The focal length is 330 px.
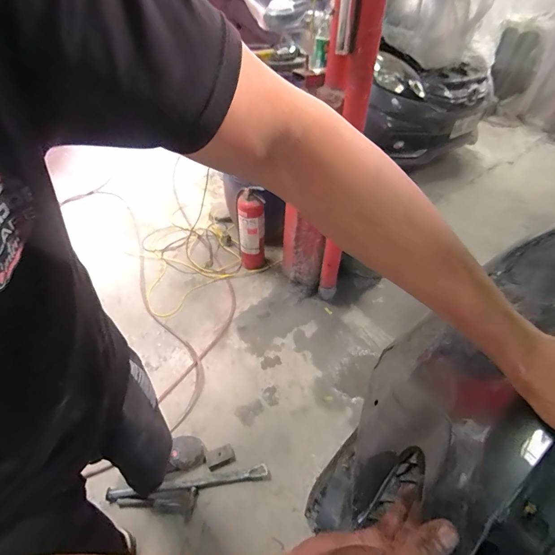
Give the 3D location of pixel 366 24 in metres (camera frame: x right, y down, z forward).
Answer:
(0.255, -0.724, 0.932)

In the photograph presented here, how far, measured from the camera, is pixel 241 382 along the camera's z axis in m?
1.40

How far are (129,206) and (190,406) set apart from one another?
4.948 feet

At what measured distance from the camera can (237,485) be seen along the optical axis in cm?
113.6

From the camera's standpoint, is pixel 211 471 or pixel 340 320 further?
pixel 340 320

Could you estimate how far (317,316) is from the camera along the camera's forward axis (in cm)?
166.6

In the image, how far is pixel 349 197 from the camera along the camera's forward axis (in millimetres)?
236

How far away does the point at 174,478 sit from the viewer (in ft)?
3.61

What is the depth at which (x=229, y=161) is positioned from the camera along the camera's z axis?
24.5 centimetres

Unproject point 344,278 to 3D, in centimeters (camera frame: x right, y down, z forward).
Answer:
(38.8, 0.4, 190.0)

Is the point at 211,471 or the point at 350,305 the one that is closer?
the point at 211,471

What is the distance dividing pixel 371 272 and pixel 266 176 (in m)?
1.67

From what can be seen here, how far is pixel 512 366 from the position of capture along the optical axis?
249mm

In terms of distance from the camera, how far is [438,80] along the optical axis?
7.480 ft

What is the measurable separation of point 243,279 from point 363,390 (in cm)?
82.5

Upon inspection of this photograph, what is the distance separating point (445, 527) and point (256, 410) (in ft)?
3.74

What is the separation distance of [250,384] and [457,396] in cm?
114.4

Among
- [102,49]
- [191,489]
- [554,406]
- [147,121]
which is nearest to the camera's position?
[102,49]

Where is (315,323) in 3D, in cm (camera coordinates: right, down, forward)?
(19.1, 23.1, 163.9)

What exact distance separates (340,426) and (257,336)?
1.715 feet

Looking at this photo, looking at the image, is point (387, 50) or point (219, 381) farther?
point (387, 50)

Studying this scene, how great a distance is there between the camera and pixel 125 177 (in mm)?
2274

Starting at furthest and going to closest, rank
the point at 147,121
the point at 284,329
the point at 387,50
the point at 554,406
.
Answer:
the point at 387,50
the point at 284,329
the point at 554,406
the point at 147,121
